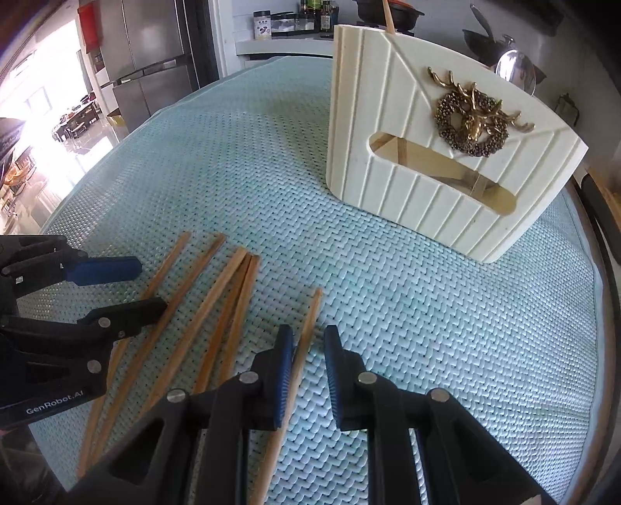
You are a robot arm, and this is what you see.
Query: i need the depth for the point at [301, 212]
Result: Around 16.7 centimetres.
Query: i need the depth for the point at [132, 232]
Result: Around 16.3 centimetres.
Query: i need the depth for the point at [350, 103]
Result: Around 10.2 centimetres.
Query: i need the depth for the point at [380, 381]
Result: Around 7.2 centimetres.
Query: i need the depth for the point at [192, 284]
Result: Around 13.9 centimetres.
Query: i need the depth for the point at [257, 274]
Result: Around 14.1 centimetres.
